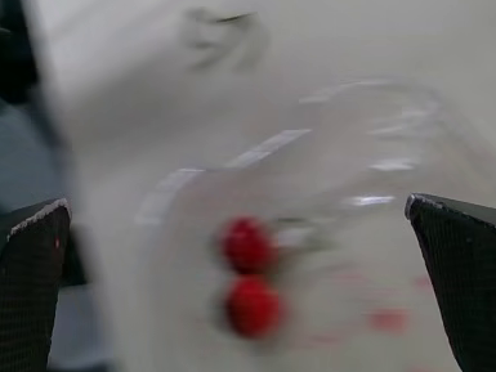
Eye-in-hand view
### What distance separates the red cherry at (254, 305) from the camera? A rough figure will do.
11 inches

